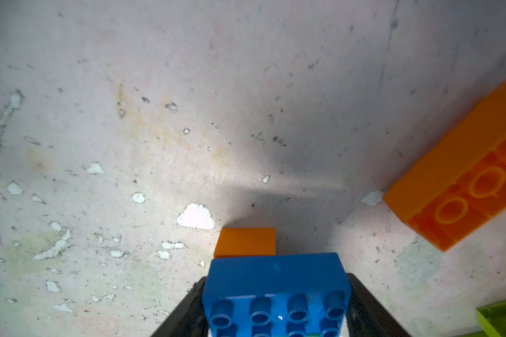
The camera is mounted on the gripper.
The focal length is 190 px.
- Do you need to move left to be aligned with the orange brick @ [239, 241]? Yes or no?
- yes
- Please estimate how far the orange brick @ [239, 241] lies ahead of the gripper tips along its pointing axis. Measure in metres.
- 0.016 m
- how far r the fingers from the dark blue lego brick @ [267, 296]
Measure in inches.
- 0.7 in
